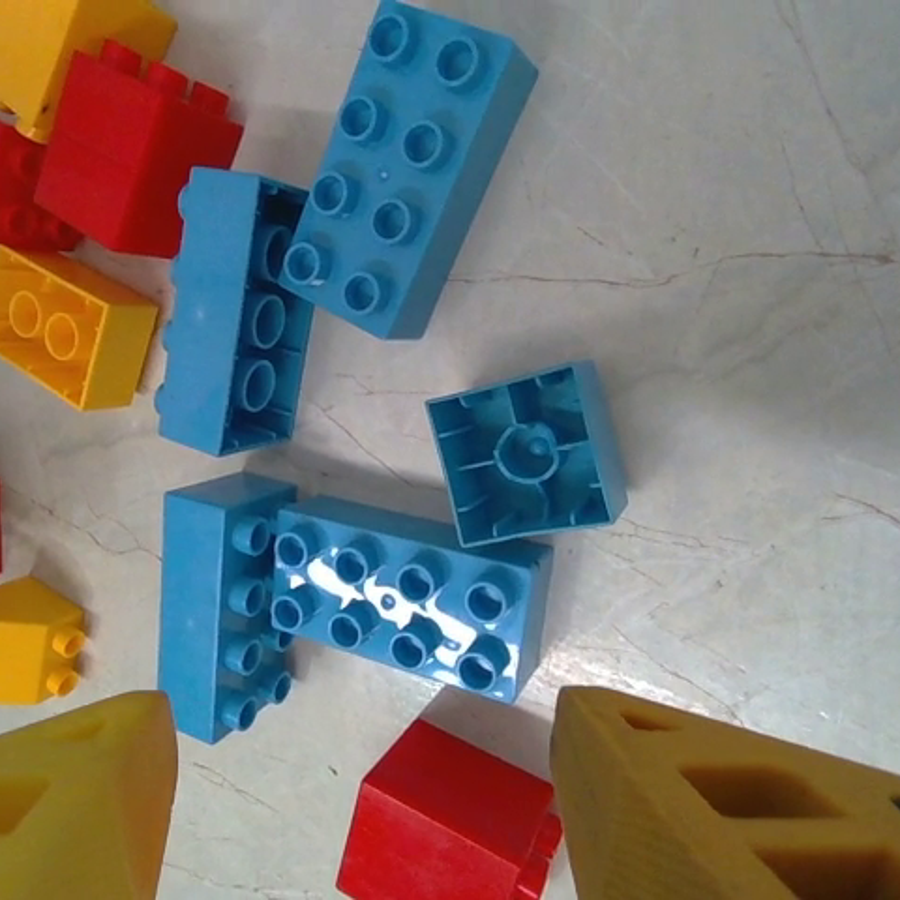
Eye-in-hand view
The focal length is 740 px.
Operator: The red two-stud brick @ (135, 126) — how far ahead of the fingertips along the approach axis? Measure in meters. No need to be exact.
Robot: 0.12
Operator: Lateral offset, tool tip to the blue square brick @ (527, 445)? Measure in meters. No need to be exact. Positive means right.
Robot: +0.04
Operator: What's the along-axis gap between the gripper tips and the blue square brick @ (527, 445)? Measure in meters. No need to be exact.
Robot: 0.07
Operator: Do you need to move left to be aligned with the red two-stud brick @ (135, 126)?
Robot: Yes
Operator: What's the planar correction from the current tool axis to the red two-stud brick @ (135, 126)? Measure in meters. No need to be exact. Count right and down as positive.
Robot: [-0.05, -0.07]
